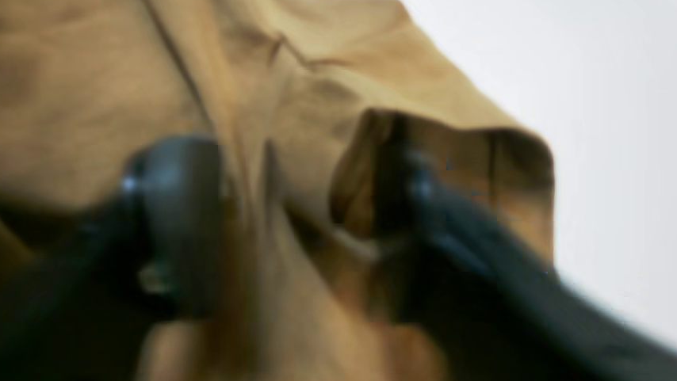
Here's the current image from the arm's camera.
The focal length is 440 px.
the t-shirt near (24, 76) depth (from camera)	9.7 centimeters
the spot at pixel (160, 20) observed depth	10.9 centimeters
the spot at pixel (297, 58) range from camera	11.4 centimeters
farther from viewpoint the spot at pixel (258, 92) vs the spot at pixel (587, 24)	The spot at pixel (587, 24)
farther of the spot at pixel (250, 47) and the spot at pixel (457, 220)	The spot at pixel (250, 47)
